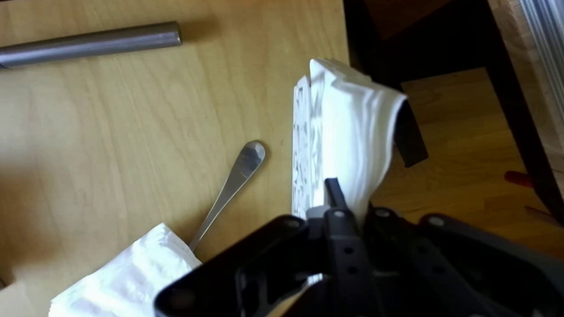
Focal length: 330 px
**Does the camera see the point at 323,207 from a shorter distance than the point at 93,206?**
yep

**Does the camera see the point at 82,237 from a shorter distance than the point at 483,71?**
yep

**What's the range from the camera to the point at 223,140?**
33.6 centimeters

